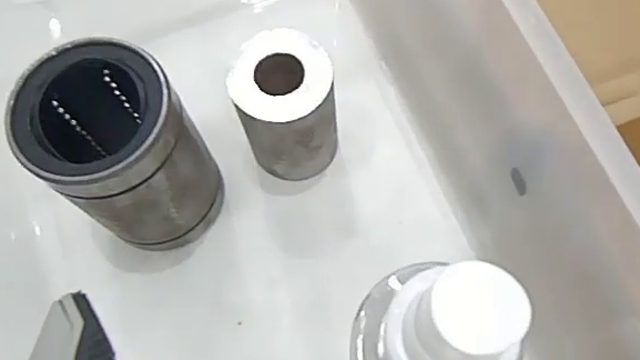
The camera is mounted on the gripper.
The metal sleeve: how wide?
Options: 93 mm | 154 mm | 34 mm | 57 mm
34 mm
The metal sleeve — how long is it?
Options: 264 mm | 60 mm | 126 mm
60 mm
